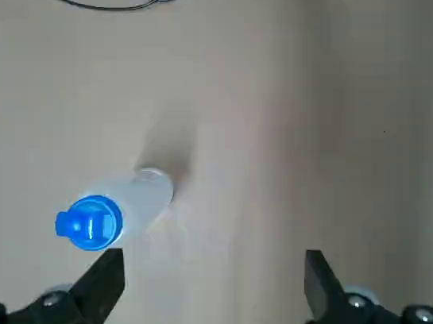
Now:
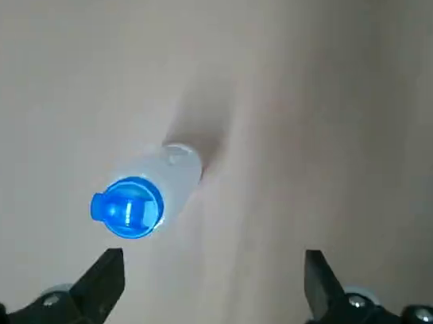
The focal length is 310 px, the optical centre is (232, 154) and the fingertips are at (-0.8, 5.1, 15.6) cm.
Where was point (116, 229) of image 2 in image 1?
[80, 242]
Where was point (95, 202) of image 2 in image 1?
[60, 219]
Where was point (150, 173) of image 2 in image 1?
[111, 192]
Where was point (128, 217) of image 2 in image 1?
[90, 232]
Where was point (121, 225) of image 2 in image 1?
[84, 238]
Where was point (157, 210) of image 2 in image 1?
[115, 222]
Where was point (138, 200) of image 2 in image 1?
[97, 215]
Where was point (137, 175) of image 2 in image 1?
[99, 194]
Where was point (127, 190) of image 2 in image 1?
[87, 207]
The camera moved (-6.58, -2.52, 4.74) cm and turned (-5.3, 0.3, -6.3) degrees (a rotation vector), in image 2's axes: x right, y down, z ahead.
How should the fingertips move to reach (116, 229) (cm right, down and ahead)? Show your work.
In image 1: (80, 242)
Lens distortion: small
With the camera's turn undone = (80, 242) rotated by (5.3, -0.3, 6.3) degrees = (74, 195)
Disparity in x = 74 − 116 = -42 px
Pixels from centre = 74 − 232 = -158 px
Depth = (focal length × move right − pixels from centre × move ahead) / disparity = (310 × (-6.58) − (-158) × 4.74) / (-42) = (-2039.8 − (-748.92)) / (-42) = -1290.88 / (-42) = 30.7 cm
Right of the camera = (x − centre x) × depth / focal length = (116 − 232) × 30.7 / 310 = -11.5 cm
Down from the camera = (y − centre y) × depth / focal length = (229 − 154) × 30.7 / 310 = 7.4 cm
Offset = (right, down, depth) − fingertips = (-11.5, 7.4, 30.7) − (-0.8, 5.1, 15.6) = (-10.7, 2.3, 15.1) cm
Between the fingers? no
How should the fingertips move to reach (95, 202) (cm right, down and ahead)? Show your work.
In image 1: (60, 219)
Lens distortion: small
With the camera's turn undone = (60, 219) rotated by (5.3, -0.3, 6.3) degrees = (55, 171)
Disparity in x = 55 − 95 = -40 px
Pixels from centre = 55 − 232 = -177 px
Depth = (focal length × move right − pixels from centre × move ahead) / disparity = (310 × (-6.58) − (-177) × 4.74) / (-40) = (-2039.8 − (-838.98)) / (-40) = -1200.82 / (-40) = 30.0 cm
Right of the camera ≈ -13.4 cm
Down from the camera ≈ 4.7 cm
Offset = (right, down, depth) − fingertips = (-13.4, 4.7, 30.0) − (-0.8, 5.1, 15.6) = (-12.6, -0.4, 14.4) cm
Between the fingers? no
